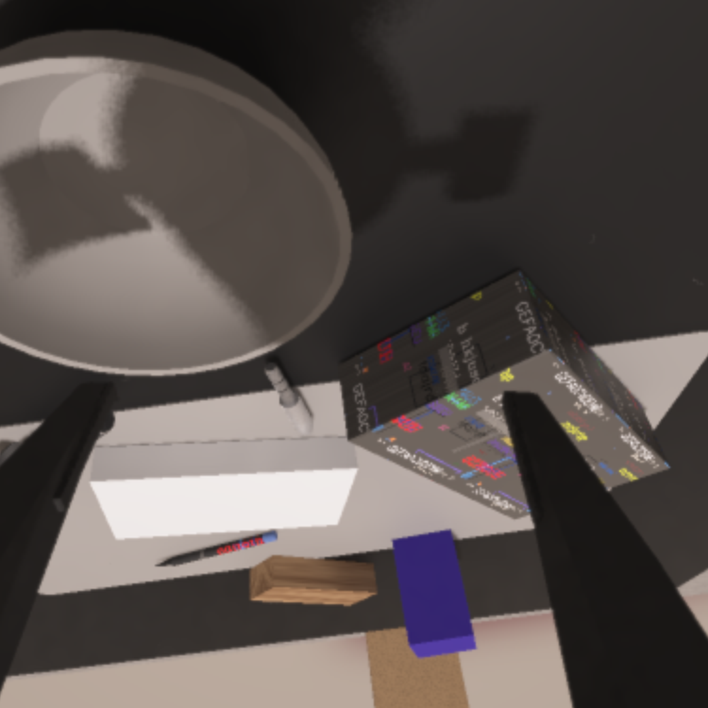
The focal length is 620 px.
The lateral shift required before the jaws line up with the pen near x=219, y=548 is 8.4 cm to the left.
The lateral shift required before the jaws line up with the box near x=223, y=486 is 5.6 cm to the left.
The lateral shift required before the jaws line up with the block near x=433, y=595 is 7.6 cm to the right.
